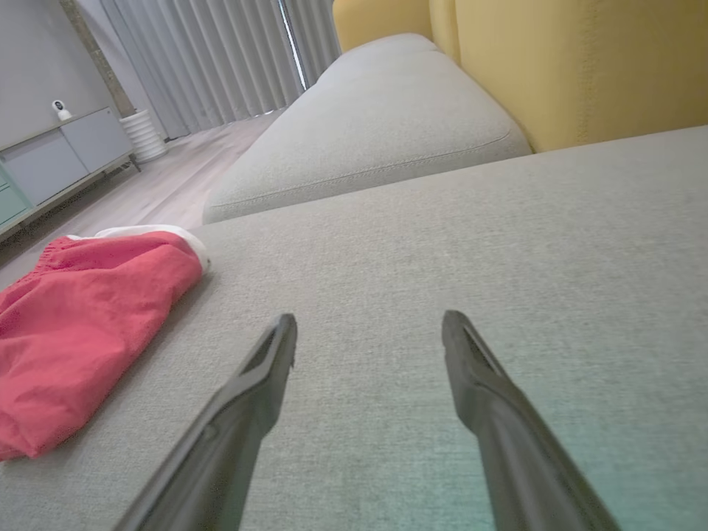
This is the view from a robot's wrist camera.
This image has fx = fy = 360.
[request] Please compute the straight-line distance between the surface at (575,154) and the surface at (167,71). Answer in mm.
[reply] about 4084 mm
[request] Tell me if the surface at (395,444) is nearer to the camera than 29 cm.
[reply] yes
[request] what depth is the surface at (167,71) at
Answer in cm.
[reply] about 350.2 cm
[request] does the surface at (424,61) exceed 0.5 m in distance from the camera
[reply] yes
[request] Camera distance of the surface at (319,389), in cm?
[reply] about 16.8 cm
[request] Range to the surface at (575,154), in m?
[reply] about 0.314 m
